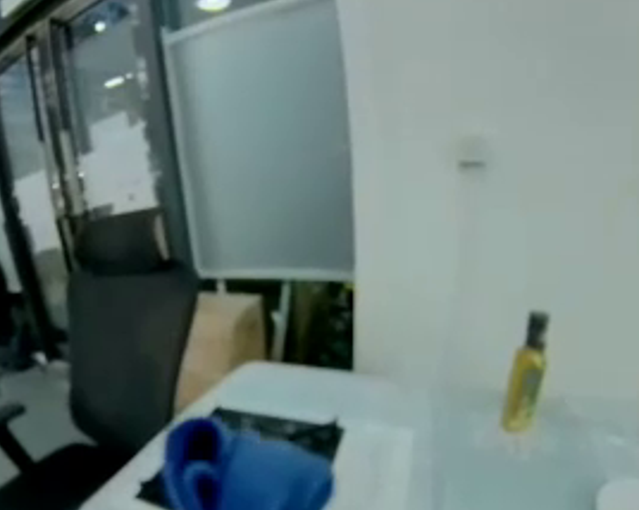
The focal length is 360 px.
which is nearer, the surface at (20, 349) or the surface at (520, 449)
the surface at (520, 449)

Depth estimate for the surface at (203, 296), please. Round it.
about 1.6 m

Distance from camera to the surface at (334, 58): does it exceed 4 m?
no

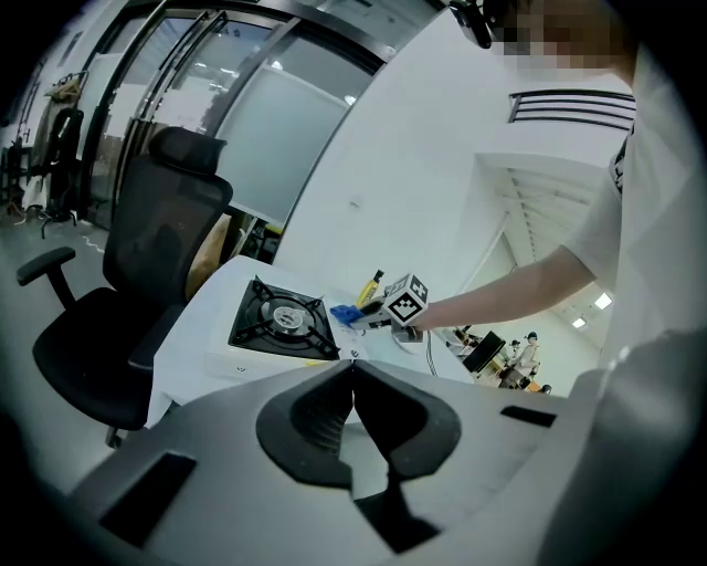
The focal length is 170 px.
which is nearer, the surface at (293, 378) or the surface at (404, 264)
the surface at (293, 378)

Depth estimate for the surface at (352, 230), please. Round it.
about 1.3 m

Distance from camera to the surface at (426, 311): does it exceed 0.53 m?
no

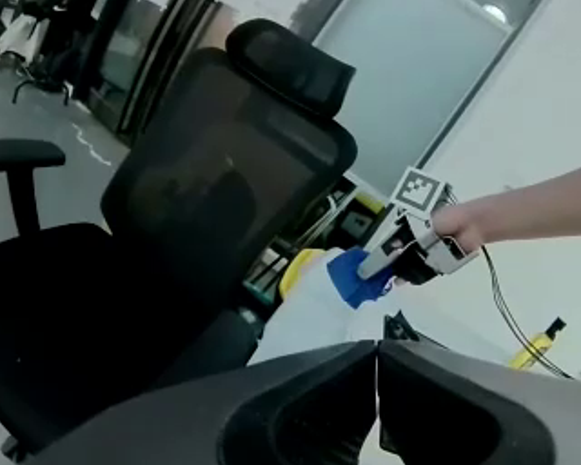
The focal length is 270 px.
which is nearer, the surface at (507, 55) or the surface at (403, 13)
the surface at (507, 55)

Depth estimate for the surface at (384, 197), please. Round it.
about 1.5 m

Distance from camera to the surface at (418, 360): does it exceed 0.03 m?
yes

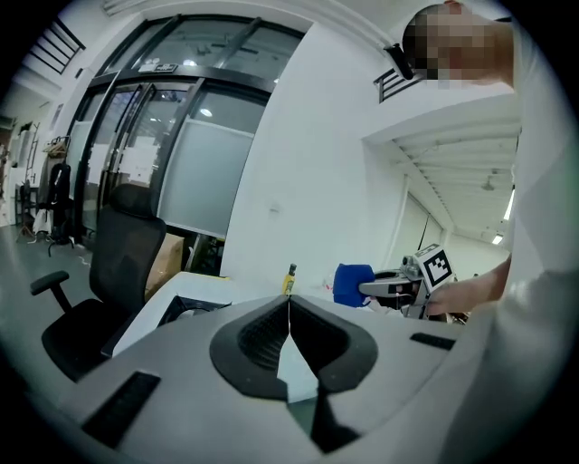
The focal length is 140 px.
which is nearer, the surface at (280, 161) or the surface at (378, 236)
the surface at (280, 161)

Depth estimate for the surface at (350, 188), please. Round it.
about 1.5 m

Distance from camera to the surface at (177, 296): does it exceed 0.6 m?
no

